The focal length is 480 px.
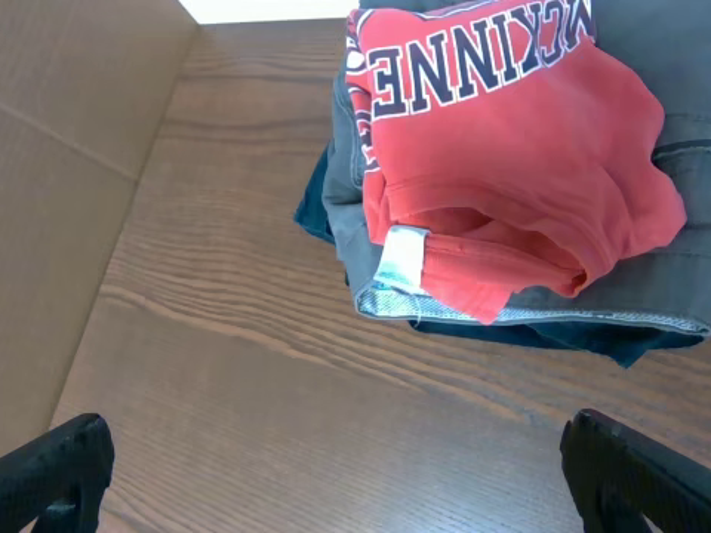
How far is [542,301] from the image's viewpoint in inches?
11.45

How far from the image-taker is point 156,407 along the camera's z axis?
1.506 feet

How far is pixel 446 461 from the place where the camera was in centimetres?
36.1

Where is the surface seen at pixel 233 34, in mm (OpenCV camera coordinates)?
(-146, -276, 566)

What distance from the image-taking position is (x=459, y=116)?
277mm

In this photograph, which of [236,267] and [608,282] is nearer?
[608,282]

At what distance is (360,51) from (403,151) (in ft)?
0.233

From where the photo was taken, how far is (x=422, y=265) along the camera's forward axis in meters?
0.276

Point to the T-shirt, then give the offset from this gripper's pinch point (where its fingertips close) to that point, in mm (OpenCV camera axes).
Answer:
(514, 176), offset (92, -83, 173)

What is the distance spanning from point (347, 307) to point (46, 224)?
310 millimetres

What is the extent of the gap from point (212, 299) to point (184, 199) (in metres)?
0.126

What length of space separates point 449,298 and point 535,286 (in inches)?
2.11

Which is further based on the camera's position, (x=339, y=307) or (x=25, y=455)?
(x=339, y=307)

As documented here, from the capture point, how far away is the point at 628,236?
258 mm

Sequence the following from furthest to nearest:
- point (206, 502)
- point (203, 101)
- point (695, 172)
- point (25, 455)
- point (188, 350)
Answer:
point (203, 101)
point (188, 350)
point (206, 502)
point (695, 172)
point (25, 455)

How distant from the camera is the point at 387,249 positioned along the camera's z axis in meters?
0.290

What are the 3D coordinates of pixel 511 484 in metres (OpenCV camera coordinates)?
(0.111, 0.155, 0.343)

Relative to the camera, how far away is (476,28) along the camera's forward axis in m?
0.282
